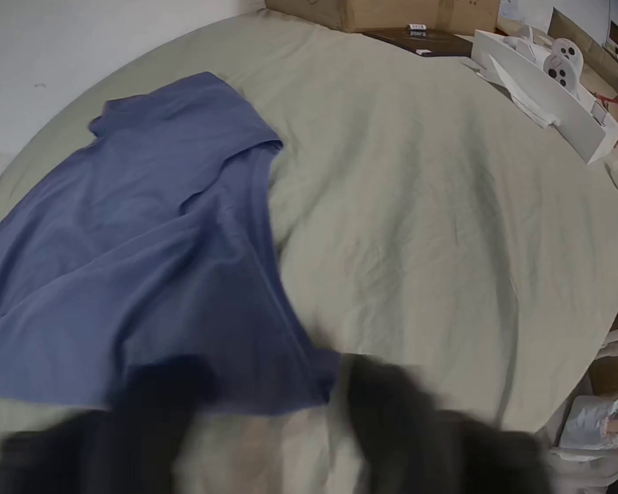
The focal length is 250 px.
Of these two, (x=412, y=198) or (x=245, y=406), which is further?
(x=412, y=198)

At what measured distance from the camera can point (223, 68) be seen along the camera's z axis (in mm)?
325

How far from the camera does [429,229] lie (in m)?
0.162

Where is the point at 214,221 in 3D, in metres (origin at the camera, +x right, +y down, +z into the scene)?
(-0.078, -0.022, 0.197)

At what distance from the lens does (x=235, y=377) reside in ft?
0.475

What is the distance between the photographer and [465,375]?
11.7 centimetres

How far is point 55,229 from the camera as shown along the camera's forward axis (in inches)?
7.31

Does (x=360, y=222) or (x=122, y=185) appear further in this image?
(x=122, y=185)

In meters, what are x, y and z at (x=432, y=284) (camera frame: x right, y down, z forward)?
(0.077, 0.022, 0.144)

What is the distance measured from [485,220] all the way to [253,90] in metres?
0.285

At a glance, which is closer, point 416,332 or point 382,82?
point 416,332

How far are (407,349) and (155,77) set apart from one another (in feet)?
1.999

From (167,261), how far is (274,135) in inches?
5.74

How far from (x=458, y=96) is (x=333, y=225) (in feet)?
0.832

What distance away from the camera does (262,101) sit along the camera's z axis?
251mm

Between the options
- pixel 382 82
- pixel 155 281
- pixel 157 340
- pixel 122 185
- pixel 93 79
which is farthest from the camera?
pixel 93 79

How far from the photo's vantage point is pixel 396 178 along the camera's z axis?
183 mm

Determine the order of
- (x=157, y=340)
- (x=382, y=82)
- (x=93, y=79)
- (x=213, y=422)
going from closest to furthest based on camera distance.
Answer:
(x=213, y=422), (x=157, y=340), (x=382, y=82), (x=93, y=79)

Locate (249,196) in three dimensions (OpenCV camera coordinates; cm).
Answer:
(-4.3, -3.7, 17.8)

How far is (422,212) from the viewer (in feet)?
0.551

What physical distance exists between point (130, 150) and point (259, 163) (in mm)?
182

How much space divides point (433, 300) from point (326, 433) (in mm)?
98

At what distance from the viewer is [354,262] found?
0.507 feet
